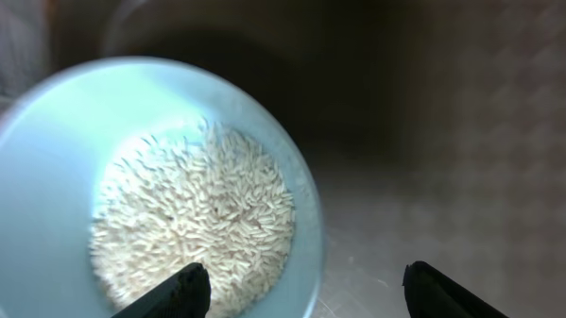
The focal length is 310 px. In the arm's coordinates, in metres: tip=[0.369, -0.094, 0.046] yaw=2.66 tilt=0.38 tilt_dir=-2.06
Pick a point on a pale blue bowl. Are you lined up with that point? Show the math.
Pale blue bowl: pixel (57, 142)
Where the gripper would land: (301, 259)
Gap right in the picture ≈ -0.093 m
Gap up in the picture ≈ 0.042 m
Picture right, in the arm's axes = (cos(yaw), sin(yaw)) = (cos(2.66), sin(2.66)) = (-0.886, 0.463)
Picture up, in the arm's axes = (-sin(yaw), cos(yaw)) = (-0.463, -0.886)
Move = gap right × picture right + gap up × picture up = -0.093 × (-0.886, 0.463) + 0.042 × (-0.463, -0.886) = (0.063, -0.080) m
Goal = tip + move = (0.369, -0.094) + (0.063, -0.080) = (0.432, -0.174) m
Length of the move = √(0.063² + (-0.080)²) = 0.102 m
Lined up (within 0.02 m)? 0.102 ≥ 0.02, so no
